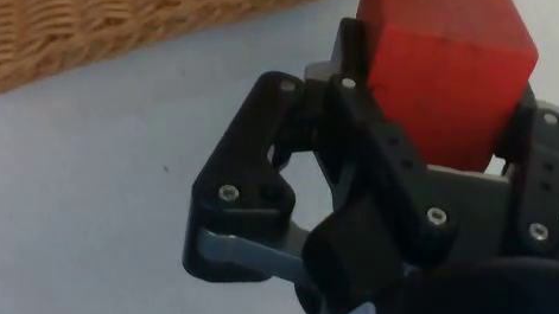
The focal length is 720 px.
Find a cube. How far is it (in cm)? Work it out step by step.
Pixel: (446, 77)
Edges: (371, 54), (526, 86)
Size in the image = √((526 - 371)² + (86 - 54)²) = 158 px
Actual size ≈ 4.4 cm
Depth = focal length × actual size / size in the image = 720 × 4.4 / 158 = 20.1 cm
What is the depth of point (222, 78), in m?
0.406
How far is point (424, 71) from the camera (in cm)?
19.7
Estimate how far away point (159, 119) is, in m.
0.417
